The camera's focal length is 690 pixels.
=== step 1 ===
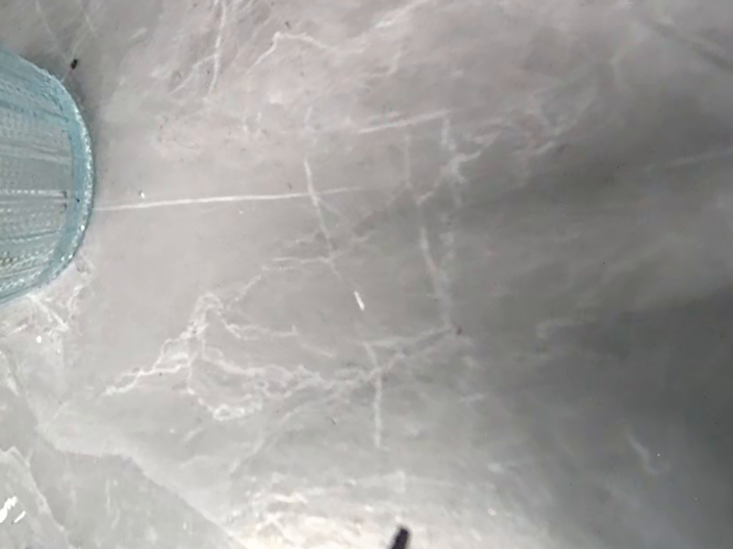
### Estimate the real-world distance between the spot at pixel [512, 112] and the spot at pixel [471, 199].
They're about 1.7 centimeters apart.

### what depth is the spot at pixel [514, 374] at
I'd estimate 14.1 centimeters.

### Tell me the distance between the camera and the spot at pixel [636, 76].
Estimated at 13.0 centimeters.

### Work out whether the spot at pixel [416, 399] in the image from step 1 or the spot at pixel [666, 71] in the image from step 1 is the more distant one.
It's the spot at pixel [416, 399] in the image from step 1.

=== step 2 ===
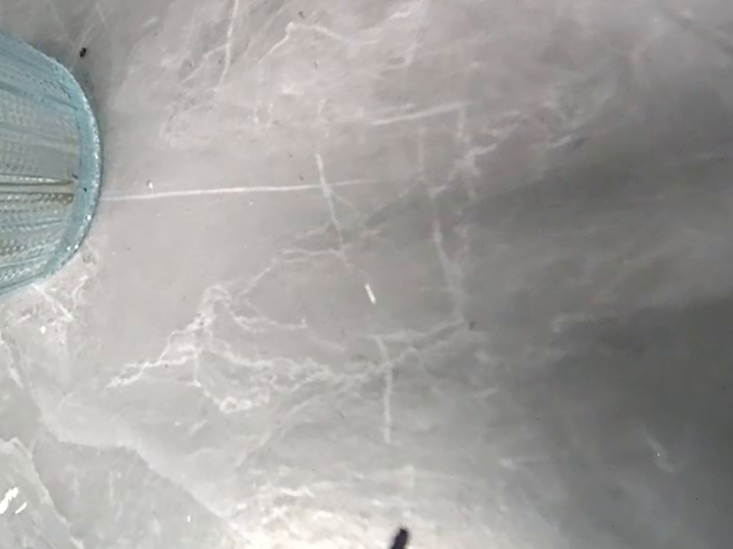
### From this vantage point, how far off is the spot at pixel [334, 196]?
15.4 centimeters, roughly.

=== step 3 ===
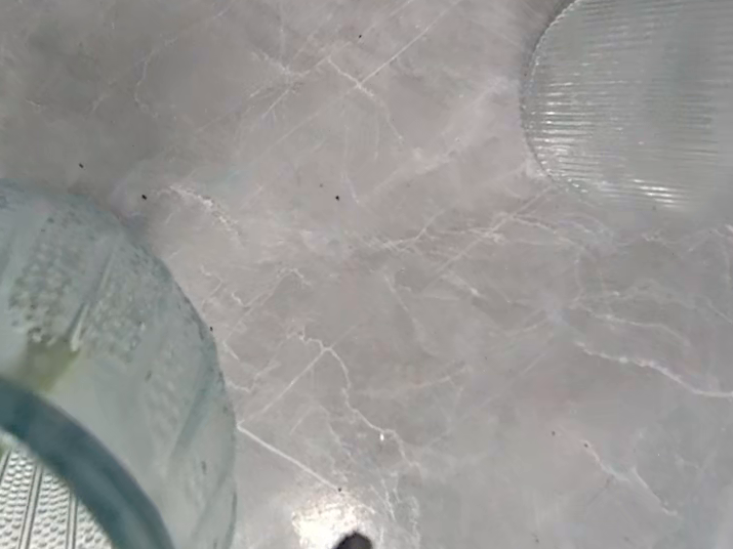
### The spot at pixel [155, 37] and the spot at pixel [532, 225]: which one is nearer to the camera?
The nearer one is the spot at pixel [155, 37].

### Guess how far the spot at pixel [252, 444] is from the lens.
It's about 29.8 centimeters away.

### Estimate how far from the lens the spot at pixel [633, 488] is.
It's 36.3 centimeters away.

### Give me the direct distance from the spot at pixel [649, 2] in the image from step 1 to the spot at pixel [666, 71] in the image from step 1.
roughly 1.2 centimeters

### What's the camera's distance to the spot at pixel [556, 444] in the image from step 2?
14.0 centimeters or so.

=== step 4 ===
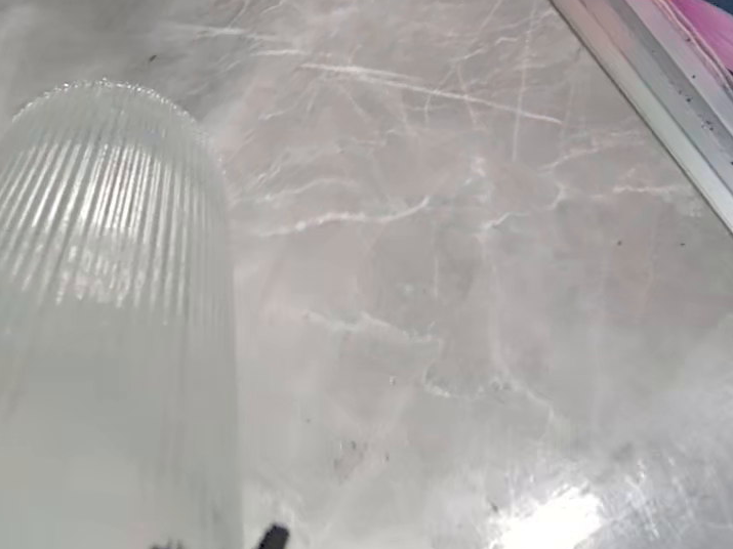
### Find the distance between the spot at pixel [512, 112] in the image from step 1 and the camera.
About 13.8 centimeters.

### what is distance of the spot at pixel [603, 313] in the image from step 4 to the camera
About 34.2 centimeters from the camera.

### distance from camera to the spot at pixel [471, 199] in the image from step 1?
The spot at pixel [471, 199] in the image from step 1 sits about 14.2 centimeters away.

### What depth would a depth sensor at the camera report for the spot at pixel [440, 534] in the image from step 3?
Roughly 33.5 centimeters from the viewpoint.

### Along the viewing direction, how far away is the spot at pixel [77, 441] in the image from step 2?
18.8 centimeters or so.

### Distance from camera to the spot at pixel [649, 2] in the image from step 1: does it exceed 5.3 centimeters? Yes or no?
yes

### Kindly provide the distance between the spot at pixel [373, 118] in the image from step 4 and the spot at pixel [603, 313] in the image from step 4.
12.9 centimeters or so.

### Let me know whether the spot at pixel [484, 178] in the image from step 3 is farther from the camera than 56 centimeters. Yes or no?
no

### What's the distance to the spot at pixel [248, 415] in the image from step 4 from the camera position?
It's roughly 33.5 centimeters from the lens.

